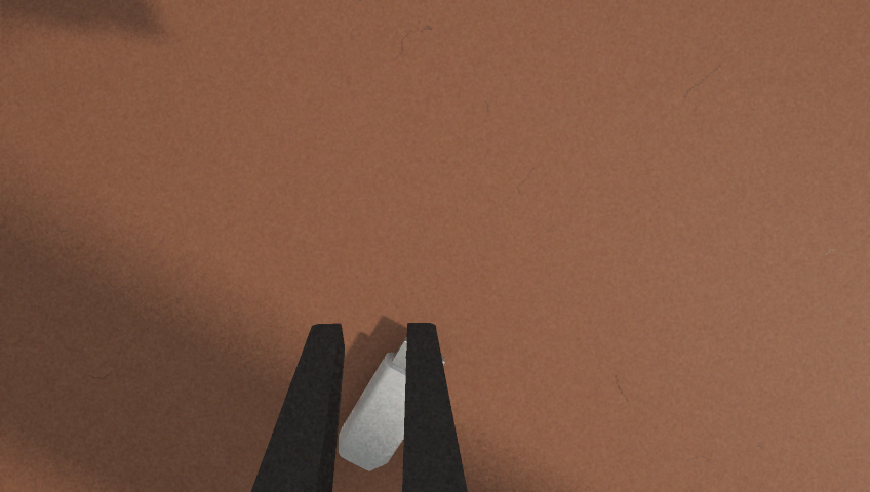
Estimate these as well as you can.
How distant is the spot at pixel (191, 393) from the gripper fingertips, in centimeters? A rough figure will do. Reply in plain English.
Approximately 13 cm.
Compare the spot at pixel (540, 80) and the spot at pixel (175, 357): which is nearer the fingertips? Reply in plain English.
The spot at pixel (540, 80) is closer.
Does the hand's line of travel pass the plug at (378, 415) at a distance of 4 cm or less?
no
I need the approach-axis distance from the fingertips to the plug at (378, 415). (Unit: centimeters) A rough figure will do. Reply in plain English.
3 cm in the pointing direction.
